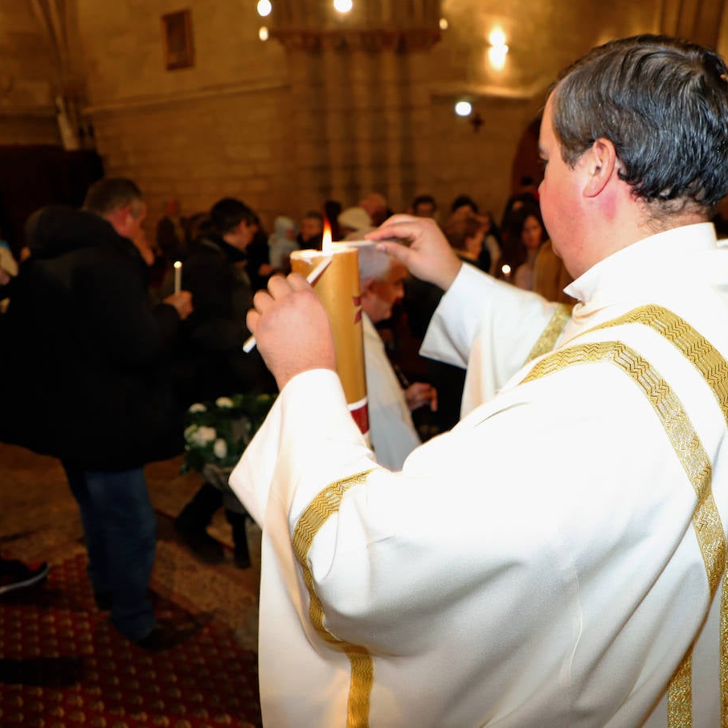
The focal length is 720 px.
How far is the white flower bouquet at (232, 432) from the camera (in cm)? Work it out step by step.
Edge pixels: (185, 412), (268, 412)
Real size ~ 30.7 cm
Size in pixels = 268 - 185 = 83 px
Depth = focal length * real size / size in pixels = 720 * 30.7 / 83 = 266.3 cm
